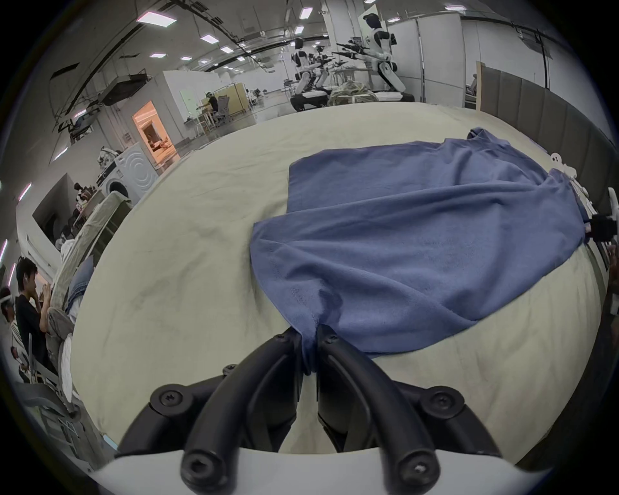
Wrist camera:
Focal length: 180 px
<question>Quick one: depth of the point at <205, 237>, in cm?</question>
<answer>23.6 cm</answer>
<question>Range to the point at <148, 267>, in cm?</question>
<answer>23.3 cm</answer>
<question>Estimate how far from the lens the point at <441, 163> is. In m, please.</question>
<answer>0.228 m</answer>
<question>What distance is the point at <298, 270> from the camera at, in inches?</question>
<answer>5.7 in</answer>
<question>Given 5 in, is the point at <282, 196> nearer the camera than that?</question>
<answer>no</answer>
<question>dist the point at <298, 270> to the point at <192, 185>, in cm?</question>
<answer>42.6 cm</answer>
